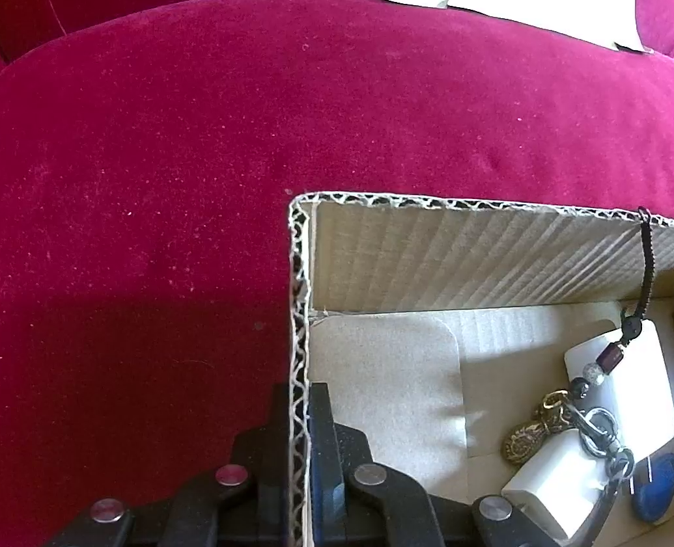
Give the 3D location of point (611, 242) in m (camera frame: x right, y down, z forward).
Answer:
(0.089, -0.011, 0.107)

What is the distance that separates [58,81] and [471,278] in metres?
0.30

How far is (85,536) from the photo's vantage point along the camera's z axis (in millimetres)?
52

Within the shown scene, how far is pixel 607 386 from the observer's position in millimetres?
114

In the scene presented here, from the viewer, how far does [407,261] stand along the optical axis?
11.2 centimetres

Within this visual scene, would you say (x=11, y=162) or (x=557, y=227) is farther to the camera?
(x=11, y=162)

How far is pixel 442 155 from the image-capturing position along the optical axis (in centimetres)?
18.8

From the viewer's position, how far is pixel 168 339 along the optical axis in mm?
138

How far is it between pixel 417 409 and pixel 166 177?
0.489 ft

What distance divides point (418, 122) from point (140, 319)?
0.539 ft

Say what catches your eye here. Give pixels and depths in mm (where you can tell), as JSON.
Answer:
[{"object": "open cardboard box", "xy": [498, 252], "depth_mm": 109}, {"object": "red velvet sofa seat", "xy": [107, 232], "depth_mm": 158}, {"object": "white charger", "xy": [556, 482], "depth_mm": 101}, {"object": "beaded cord", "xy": [590, 421]}, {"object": "blue fob", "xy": [657, 486]}]

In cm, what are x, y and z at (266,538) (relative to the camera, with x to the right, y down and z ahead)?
(-1.2, 4.9, 6.2)

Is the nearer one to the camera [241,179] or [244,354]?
[244,354]

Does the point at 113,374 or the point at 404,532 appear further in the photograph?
the point at 113,374

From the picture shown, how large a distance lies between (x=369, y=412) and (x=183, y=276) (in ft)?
0.29

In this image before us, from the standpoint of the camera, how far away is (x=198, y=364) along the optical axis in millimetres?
135

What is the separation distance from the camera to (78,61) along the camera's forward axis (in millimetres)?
228

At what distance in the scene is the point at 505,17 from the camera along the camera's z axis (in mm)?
269
